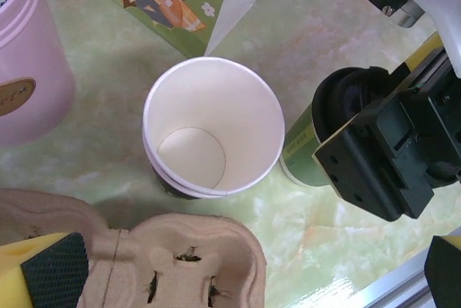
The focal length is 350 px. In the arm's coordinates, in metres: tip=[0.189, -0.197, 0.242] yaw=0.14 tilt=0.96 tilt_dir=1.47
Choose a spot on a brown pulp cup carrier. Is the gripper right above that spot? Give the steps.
Brown pulp cup carrier: pixel (184, 275)
Spot straight below the gripper: (172, 256)
Gap right in the picture: about 0.011 m
Gap up in the picture: about -0.014 m
Picture right, in the arm's axes = (cos(yaw), sin(yaw)) = (cos(0.14), sin(0.14)) = (0.990, 0.140)
Picture up, in the arm's axes = (-sin(yaw), cos(yaw)) = (-0.140, 0.990)
Move = gap right * picture right + gap up * picture up = 0.011 * (0.990, 0.140) + (-0.014) * (-0.140, 0.990) = (0.013, -0.012) m
Target = tip + move = (0.189, -0.197) + (0.013, -0.012) = (0.202, -0.209) m
Distance to move = sqrt(0.013^2 + (-0.012)^2) = 0.018 m
Lined up (within 0.02 m)? 0.018 < 0.02, so yes
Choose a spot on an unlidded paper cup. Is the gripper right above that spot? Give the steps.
Unlidded paper cup: pixel (213, 125)
Spot straight below the gripper: (172, 256)
Gap right in the picture: about 0.023 m
Gap up in the picture: about 0.107 m
Picture right, in the arm's axes = (cos(yaw), sin(yaw)) = (cos(0.14), sin(0.14)) = (0.990, 0.140)
Picture up, in the arm's axes = (-sin(yaw), cos(yaw)) = (-0.140, 0.990)
Move = gap right * picture right + gap up * picture up = 0.023 * (0.990, 0.140) + 0.107 * (-0.140, 0.990) = (0.008, 0.109) m
Target = tip + move = (0.189, -0.197) + (0.008, 0.109) = (0.197, -0.088) m
Distance to move = sqrt(0.008^2 + 0.109^2) = 0.109 m
Lined up (within 0.02 m)? 0.109 >= 0.02, so no
